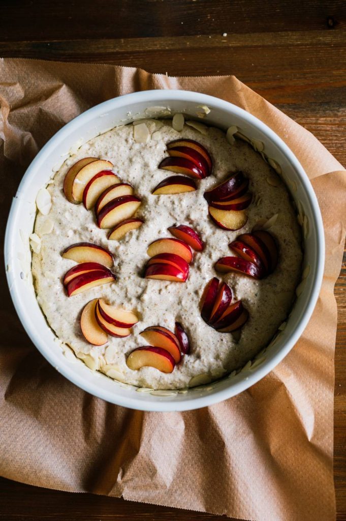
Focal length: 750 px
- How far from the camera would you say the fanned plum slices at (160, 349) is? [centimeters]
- The camera is 61.8 cm from the fanned plum slices at (160, 349).
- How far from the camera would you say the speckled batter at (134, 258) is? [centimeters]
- The camera is 62.4 cm from the speckled batter at (134, 258).
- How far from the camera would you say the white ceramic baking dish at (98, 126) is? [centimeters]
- The camera is 63.2 cm from the white ceramic baking dish at (98, 126).
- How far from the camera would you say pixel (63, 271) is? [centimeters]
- The camera is 63.1 cm from pixel (63, 271).
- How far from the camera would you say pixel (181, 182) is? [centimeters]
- The camera is 62.2 cm from pixel (181, 182).
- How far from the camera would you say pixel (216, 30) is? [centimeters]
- The camera is 68.3 cm from pixel (216, 30).
